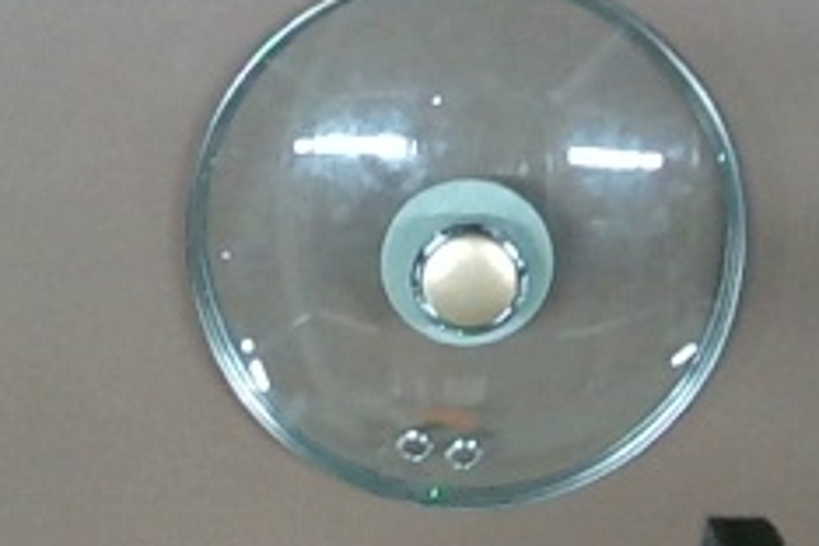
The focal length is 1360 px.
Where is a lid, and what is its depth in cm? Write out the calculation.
Position in the image: (467, 187)
Endpoints: (190, 234), (747, 234)
Span in pixels = 747 − 190 = 557 px
Physical span ≈ 24.2 cm
Depth = focal length × physical span ÷ span in pixels = 1360 × 24.2 ÷ 557 = 59.1 cm
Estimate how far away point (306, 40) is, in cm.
58.2
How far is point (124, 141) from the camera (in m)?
0.59
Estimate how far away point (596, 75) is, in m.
0.58
